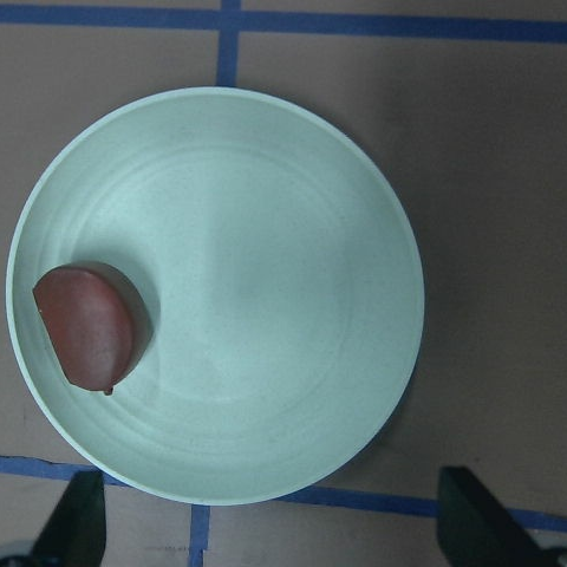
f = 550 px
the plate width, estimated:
7.8 in.
